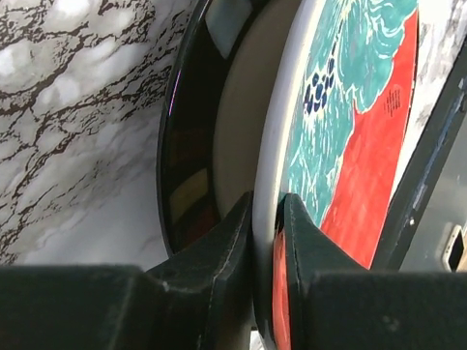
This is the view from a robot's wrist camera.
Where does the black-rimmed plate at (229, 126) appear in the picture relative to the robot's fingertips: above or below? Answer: above
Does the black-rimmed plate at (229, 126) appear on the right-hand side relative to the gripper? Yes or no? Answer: no
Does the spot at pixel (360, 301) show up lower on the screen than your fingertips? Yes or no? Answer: yes
